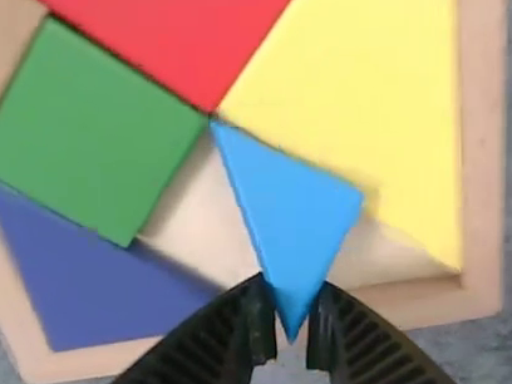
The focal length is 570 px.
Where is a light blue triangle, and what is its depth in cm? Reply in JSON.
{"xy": [290, 215], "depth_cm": 12.3}
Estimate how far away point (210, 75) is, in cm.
12.5
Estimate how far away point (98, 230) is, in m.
0.136
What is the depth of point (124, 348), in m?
0.150
